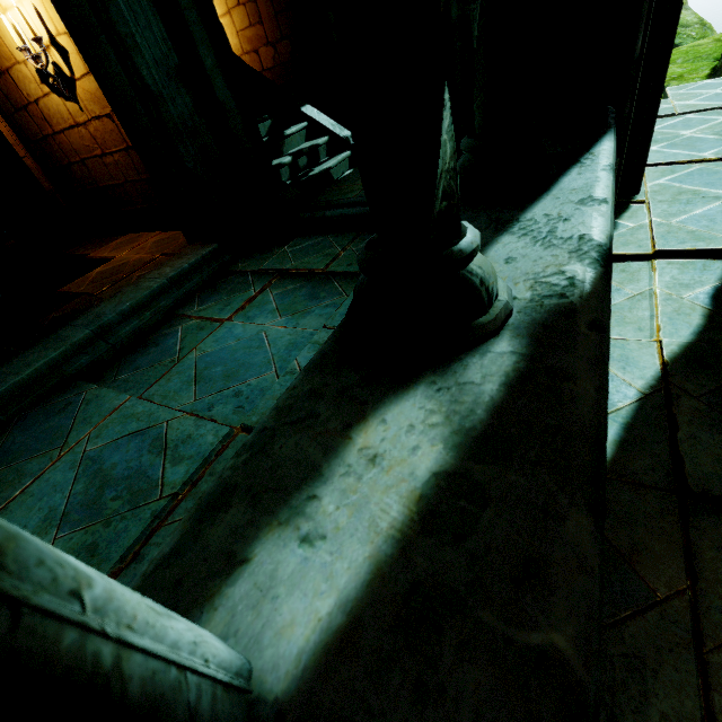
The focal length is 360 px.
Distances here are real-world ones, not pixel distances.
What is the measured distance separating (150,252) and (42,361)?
2569 millimetres

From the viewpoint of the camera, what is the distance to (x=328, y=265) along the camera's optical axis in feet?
10.9

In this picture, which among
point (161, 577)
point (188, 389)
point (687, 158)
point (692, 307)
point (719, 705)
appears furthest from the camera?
point (687, 158)

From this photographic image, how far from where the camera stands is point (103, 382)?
2789 mm

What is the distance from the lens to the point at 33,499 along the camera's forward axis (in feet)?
6.30

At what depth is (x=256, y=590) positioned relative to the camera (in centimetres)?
55

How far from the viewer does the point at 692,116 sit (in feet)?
12.6

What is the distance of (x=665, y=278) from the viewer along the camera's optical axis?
2.00 m

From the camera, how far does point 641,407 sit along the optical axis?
1447mm

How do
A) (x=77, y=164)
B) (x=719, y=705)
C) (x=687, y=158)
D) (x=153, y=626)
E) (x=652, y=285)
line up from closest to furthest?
(x=153, y=626), (x=719, y=705), (x=652, y=285), (x=687, y=158), (x=77, y=164)

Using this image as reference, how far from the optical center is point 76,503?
5.97ft

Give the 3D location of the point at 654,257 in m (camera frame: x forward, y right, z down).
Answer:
(2.20, 1.79, -0.63)

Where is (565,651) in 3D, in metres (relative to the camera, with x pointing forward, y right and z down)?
(0.42, 0.24, 0.34)

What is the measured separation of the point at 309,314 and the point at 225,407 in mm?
1008

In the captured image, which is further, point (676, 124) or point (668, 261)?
point (676, 124)

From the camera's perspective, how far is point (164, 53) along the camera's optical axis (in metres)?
3.17

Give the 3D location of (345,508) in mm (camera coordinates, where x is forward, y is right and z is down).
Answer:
(619, -26, 252)

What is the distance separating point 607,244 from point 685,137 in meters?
3.77

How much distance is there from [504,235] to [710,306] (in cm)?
134

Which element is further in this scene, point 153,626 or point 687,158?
point 687,158

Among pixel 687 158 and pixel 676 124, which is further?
pixel 676 124

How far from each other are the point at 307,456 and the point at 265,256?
3580mm

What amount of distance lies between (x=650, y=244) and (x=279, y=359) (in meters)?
2.48
